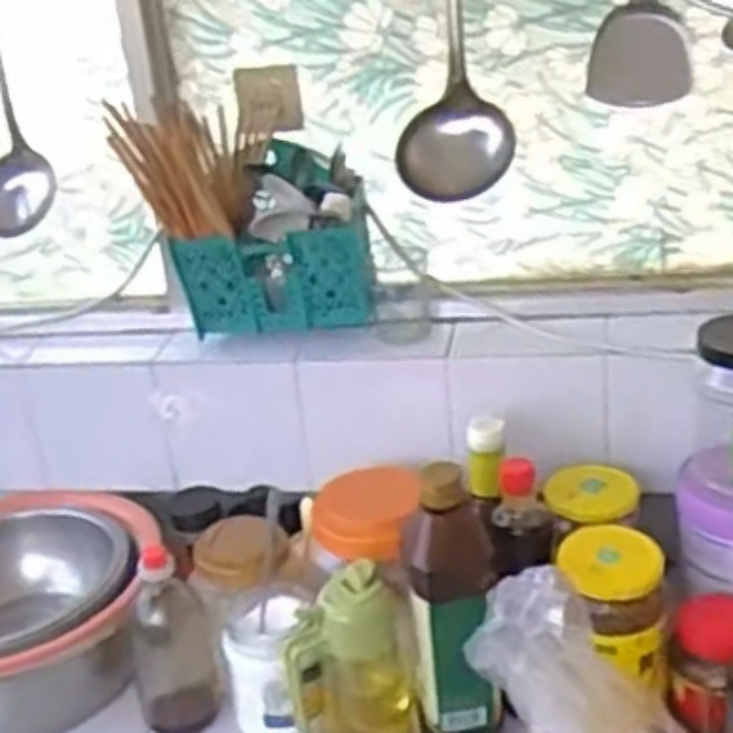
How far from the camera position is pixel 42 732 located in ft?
3.404

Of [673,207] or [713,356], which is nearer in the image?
[713,356]

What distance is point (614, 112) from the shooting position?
1.039 m

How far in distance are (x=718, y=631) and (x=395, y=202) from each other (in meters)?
0.495

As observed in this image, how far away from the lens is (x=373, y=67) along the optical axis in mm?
1054

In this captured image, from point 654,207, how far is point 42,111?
615mm

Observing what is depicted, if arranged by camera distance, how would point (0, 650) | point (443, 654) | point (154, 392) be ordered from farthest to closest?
1. point (154, 392)
2. point (0, 650)
3. point (443, 654)

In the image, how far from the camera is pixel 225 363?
3.680 feet

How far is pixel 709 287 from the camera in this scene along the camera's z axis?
3.572ft

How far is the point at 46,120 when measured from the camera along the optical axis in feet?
3.671

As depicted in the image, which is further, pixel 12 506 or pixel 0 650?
pixel 12 506

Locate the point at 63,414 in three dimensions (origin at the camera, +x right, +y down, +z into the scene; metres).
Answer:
(-0.312, 0.050, 1.143)

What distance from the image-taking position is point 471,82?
103.2 centimetres

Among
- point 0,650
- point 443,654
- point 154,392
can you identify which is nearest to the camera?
point 443,654

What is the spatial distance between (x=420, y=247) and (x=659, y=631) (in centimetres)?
42.2

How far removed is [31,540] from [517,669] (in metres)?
0.533

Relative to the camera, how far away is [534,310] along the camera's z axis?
3.597 ft

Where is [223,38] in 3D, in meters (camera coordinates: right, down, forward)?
(-0.138, -0.316, 1.063)

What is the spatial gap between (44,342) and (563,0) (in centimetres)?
61.8

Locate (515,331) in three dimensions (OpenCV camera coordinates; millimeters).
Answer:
(146, -34, 1084)

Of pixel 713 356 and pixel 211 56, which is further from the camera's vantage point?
pixel 211 56

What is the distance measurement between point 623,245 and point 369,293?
255 millimetres

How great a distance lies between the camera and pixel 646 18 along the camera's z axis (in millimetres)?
968
